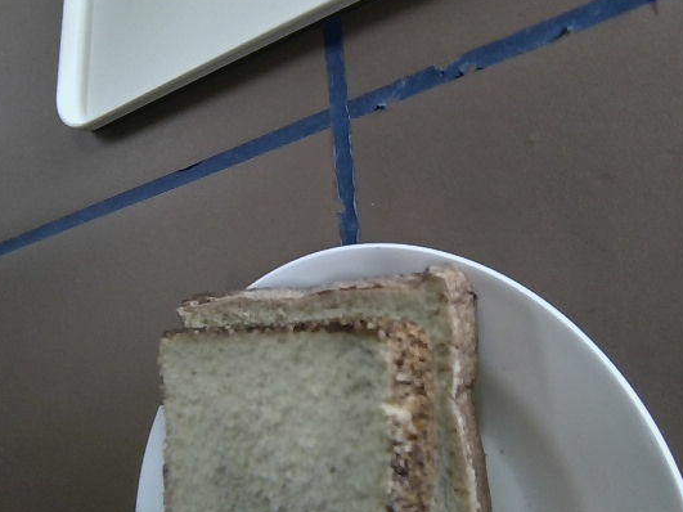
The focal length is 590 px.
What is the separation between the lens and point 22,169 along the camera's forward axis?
44.3cm

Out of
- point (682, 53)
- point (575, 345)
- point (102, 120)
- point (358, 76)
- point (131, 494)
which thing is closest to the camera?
point (575, 345)

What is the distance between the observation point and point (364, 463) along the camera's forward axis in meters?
0.152

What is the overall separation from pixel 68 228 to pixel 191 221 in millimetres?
117

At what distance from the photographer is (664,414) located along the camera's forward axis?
0.616 feet

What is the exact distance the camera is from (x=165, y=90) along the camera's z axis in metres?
0.351

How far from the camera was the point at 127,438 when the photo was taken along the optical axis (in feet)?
1.052

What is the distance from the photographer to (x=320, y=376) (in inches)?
6.39

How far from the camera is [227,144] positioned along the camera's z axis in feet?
1.064

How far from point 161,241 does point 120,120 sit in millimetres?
100

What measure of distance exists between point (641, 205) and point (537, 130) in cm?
4.8

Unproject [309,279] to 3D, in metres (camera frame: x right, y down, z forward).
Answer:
(-0.013, 0.010, 0.238)

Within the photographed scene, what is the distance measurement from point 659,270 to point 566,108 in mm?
70

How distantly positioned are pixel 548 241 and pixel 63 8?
0.380 meters

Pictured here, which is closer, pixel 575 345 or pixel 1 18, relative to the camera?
pixel 575 345

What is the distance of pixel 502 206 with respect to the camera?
0.760 feet

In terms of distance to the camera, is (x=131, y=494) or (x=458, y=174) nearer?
(x=458, y=174)

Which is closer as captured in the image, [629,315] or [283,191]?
[629,315]

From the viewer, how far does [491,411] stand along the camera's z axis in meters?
0.201

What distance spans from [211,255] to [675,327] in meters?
0.214

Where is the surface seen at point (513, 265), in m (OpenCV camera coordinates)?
(0.064, 0.004, 0.224)

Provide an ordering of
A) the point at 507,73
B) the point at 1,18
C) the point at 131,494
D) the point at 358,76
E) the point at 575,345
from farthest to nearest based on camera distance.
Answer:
the point at 1,18 > the point at 131,494 > the point at 358,76 > the point at 507,73 > the point at 575,345

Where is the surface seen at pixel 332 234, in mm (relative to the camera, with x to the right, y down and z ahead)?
(-4, -10, 273)
